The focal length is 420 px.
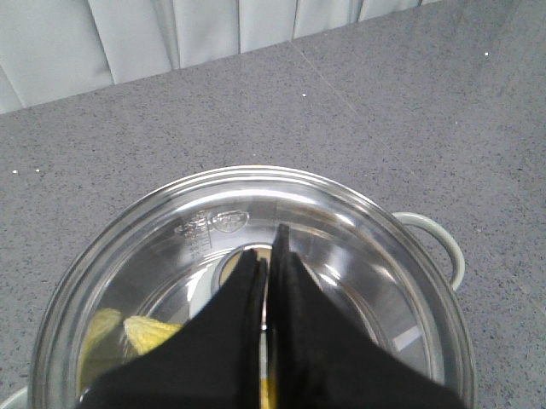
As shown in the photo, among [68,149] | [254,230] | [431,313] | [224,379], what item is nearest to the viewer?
[224,379]

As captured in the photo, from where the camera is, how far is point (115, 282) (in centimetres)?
27.5

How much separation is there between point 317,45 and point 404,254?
48.6cm

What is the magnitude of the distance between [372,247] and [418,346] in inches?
2.62

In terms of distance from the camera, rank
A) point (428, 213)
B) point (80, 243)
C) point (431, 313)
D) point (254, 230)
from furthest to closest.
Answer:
point (428, 213) → point (80, 243) → point (254, 230) → point (431, 313)

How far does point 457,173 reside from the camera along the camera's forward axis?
0.506m

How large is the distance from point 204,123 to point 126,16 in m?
0.156

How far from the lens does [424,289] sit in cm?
25.8

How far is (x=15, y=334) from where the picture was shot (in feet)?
1.206

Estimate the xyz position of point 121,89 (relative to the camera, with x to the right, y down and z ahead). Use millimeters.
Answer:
(-212, -135, 586)

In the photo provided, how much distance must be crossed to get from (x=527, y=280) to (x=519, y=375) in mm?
99

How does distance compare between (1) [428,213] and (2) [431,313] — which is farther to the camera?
(1) [428,213]

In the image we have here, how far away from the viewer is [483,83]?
62.4 centimetres

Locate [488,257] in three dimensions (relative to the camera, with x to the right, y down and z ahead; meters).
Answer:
(0.220, 0.074, 0.432)

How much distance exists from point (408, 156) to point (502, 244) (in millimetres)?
147

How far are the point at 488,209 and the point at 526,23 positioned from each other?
0.456 m

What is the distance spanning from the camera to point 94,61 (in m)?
0.537

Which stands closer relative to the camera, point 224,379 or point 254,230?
point 224,379

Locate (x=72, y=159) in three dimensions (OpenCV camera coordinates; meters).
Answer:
(-0.238, -0.031, 0.500)

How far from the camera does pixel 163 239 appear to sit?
29.5 cm

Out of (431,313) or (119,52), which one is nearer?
(431,313)

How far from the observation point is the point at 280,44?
0.671 m

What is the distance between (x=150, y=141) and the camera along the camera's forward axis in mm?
526
